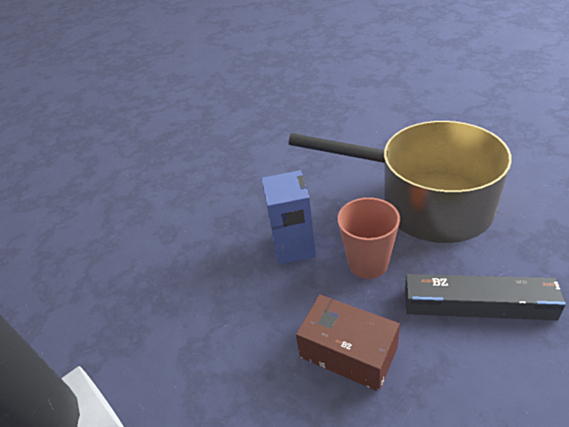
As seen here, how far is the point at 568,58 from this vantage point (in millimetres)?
1184

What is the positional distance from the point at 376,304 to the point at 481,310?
0.147 m

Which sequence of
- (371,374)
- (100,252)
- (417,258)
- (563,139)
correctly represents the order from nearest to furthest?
1. (371,374)
2. (417,258)
3. (100,252)
4. (563,139)

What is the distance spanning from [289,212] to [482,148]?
38.1cm

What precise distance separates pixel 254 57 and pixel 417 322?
102.4 cm

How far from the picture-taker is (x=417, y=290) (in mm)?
664

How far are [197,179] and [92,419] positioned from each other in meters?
0.633

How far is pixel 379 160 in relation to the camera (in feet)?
2.607

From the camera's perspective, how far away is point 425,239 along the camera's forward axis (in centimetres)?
78.2

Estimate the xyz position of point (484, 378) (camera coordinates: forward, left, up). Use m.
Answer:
(0.597, -0.260, -0.214)

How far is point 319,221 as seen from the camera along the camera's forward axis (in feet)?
2.788

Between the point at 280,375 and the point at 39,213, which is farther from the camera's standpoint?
the point at 39,213

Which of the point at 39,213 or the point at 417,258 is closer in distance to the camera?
the point at 417,258

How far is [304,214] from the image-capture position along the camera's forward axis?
0.717m

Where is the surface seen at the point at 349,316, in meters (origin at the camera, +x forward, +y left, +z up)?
(0.620, -0.088, -0.138)

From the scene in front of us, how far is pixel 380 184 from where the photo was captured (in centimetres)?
90.5

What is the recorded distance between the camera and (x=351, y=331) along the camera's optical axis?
603 millimetres
